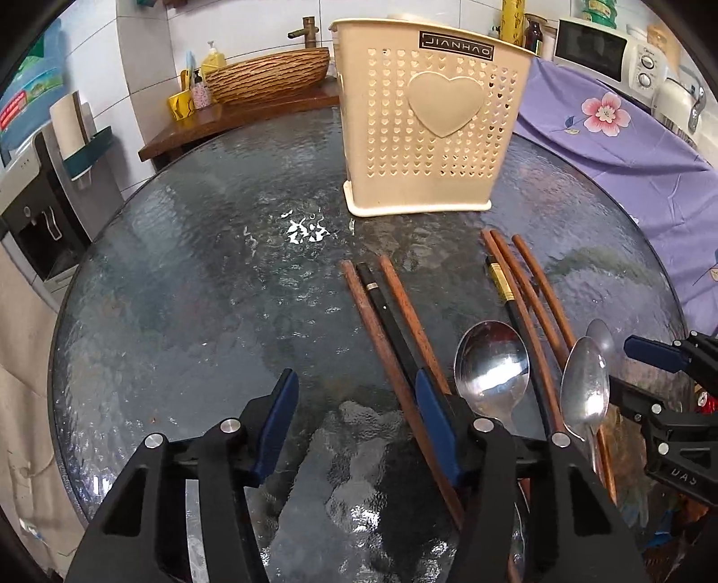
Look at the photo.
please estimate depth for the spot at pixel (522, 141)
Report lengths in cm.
38.7 cm
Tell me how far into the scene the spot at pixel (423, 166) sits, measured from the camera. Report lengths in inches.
7.4 in
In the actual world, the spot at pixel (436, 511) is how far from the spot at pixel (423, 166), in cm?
21.9 cm
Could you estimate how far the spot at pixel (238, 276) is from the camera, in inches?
7.3 in
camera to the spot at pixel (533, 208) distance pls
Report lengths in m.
0.239 m
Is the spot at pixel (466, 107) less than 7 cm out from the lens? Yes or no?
No
